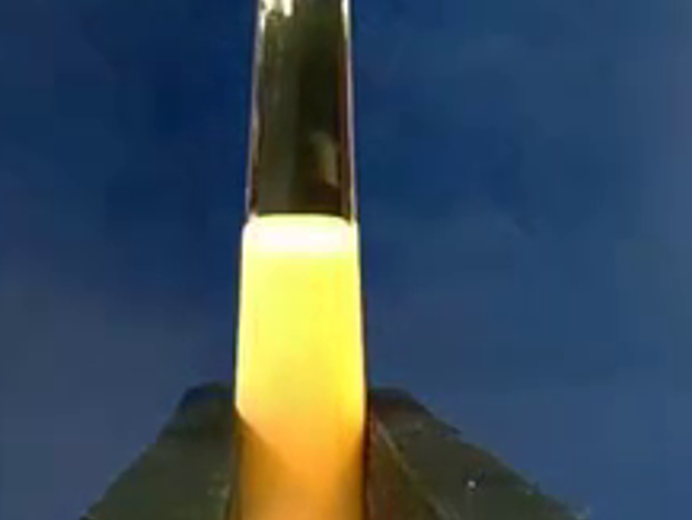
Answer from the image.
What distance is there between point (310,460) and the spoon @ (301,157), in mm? approx. 28 mm
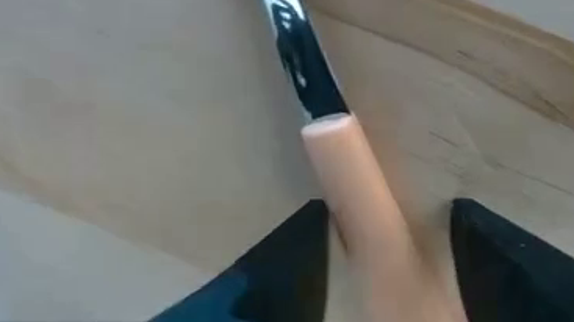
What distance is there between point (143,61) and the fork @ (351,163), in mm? approx. 48 mm
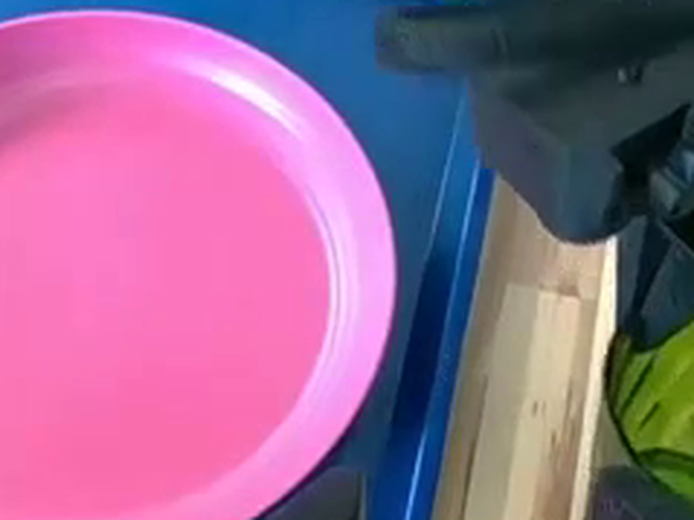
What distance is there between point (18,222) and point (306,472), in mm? approx. 178 mm
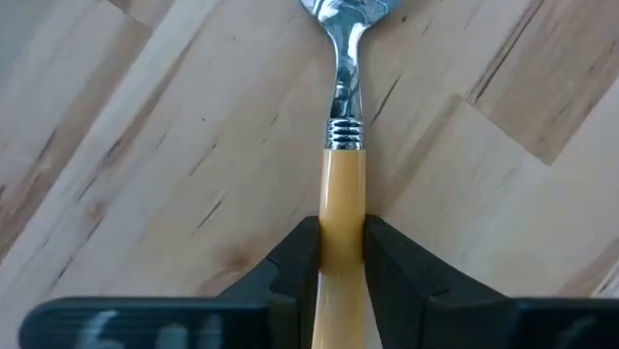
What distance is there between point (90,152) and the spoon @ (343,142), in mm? approx. 79 mm
